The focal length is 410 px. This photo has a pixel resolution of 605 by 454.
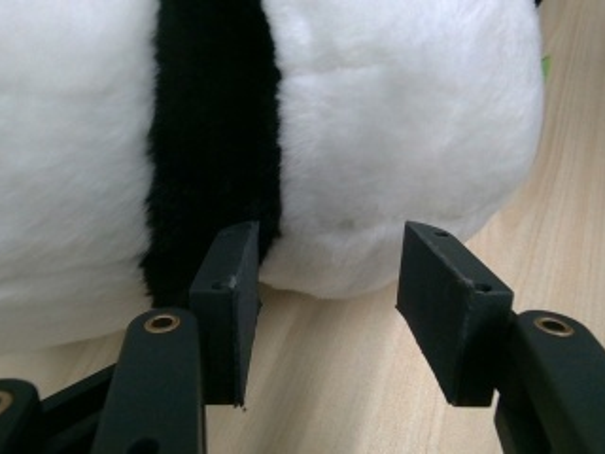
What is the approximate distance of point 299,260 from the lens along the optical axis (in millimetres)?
128

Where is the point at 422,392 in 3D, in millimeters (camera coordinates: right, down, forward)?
(49, 68, 168)

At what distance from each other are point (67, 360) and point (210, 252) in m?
0.124

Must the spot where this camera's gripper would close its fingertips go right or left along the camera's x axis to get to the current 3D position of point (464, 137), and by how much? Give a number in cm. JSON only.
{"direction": "right", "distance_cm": 3.8}

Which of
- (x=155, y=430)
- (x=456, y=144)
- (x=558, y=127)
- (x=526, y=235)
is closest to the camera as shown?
(x=155, y=430)

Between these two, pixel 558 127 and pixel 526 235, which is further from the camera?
pixel 558 127

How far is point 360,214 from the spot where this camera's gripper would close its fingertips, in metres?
0.017

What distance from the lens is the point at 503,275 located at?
195 millimetres

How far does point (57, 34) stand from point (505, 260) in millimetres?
197

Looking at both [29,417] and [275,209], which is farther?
[275,209]

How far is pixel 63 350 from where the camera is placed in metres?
0.169

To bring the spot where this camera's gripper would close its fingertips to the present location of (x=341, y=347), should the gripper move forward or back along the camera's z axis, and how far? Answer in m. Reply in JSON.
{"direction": "forward", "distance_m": 0.061}

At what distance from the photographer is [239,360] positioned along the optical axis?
0.243ft

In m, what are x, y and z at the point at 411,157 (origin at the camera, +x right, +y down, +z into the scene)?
(0.030, -0.019, 0.115)

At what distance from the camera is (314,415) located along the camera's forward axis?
0.162 meters

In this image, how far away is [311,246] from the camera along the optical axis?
125mm

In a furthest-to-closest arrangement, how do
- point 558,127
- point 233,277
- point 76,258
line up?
1. point 558,127
2. point 76,258
3. point 233,277

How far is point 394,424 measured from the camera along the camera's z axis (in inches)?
6.38

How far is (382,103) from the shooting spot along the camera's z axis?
4.09 inches

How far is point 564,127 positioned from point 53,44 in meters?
0.261

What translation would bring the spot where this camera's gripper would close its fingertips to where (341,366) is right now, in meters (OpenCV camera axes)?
(0.009, 0.050, 0.058)

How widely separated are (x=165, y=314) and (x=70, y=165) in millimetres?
40

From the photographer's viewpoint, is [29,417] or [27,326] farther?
[27,326]

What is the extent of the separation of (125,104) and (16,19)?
2.2 centimetres

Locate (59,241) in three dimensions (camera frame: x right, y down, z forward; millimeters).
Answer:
(-55, 3, 90)

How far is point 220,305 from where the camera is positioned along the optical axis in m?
0.071
